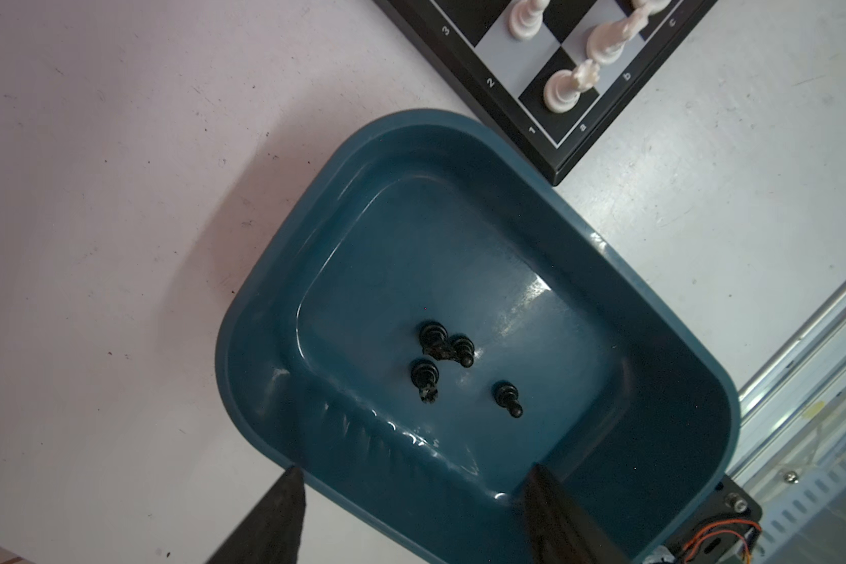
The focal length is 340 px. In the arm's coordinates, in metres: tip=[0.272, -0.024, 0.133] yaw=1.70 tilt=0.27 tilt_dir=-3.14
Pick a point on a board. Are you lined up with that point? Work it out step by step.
Board: pixel (496, 68)
Going straight down, the gripper lands at: (401, 340)
Offset right in the image: about 0.050 m
Offset up in the image: about 0.141 m
Image right, in the arm's axes = (cos(yaw), sin(yaw)) = (cos(1.70), sin(1.70)) = (-0.129, 0.992)
Image up, in the arm's axes = (-sin(yaw), cos(yaw)) = (-0.992, -0.129)
Move = offset right * image right + offset up * image up = 0.050 * (-0.129, 0.992) + 0.141 * (-0.992, -0.129) = (-0.146, 0.031) m
Goal = tip + move = (0.272, -0.024) + (-0.146, 0.031) = (0.126, 0.007) m
Distance to move = sqrt((-0.146)^2 + 0.031^2) = 0.149 m
Lined up (within 0.02 m)? 0.149 >= 0.02, so no
